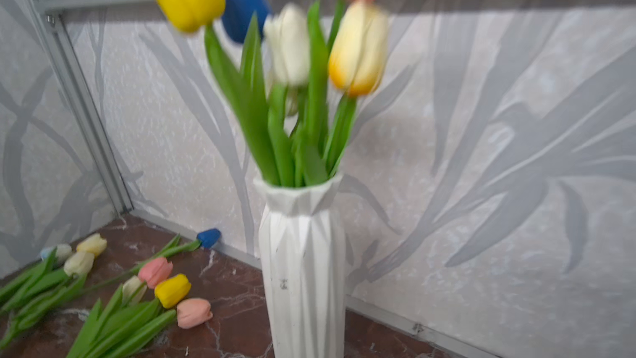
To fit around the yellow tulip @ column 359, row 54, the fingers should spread 0.031 m.
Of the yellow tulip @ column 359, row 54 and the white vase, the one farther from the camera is the white vase.
